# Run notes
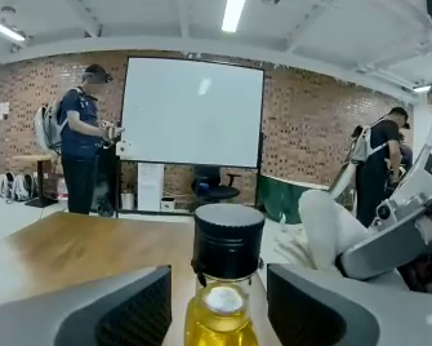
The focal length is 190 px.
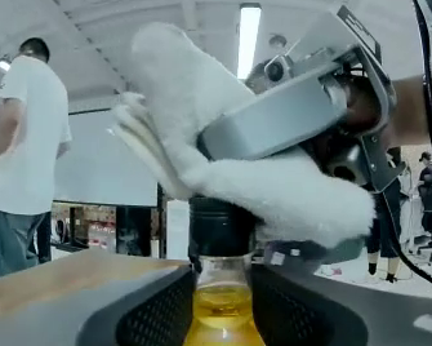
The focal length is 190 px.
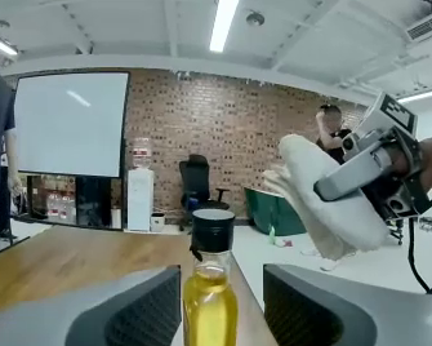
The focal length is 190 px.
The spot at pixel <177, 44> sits 9.5 feet from the camera.
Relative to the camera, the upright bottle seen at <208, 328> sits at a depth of 0.4 feet.
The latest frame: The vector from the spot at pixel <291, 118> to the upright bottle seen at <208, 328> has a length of 11.9 feet.
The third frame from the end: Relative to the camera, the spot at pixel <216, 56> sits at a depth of 9.4 feet.
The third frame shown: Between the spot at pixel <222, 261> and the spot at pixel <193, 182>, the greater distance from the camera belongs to the spot at pixel <193, 182>.
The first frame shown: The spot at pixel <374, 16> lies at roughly 5.6 feet from the camera.
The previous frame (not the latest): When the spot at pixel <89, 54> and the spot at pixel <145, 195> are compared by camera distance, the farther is the spot at pixel <89, 54>.
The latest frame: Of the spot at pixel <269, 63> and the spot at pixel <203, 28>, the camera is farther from the spot at pixel <269, 63>.
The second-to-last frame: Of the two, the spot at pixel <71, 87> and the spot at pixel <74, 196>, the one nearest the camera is the spot at pixel <74, 196>.
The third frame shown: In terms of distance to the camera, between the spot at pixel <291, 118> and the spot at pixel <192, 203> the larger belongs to the spot at pixel <291, 118>.
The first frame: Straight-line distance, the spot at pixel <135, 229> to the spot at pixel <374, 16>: 11.3 feet.
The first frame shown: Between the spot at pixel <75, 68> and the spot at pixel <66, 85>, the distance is 1.0 feet.
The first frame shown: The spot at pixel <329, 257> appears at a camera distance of 0.4 feet.
